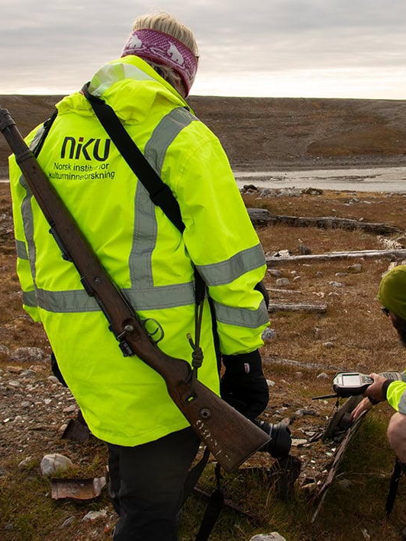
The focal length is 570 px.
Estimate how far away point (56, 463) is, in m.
3.94
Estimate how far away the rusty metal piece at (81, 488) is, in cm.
376.8
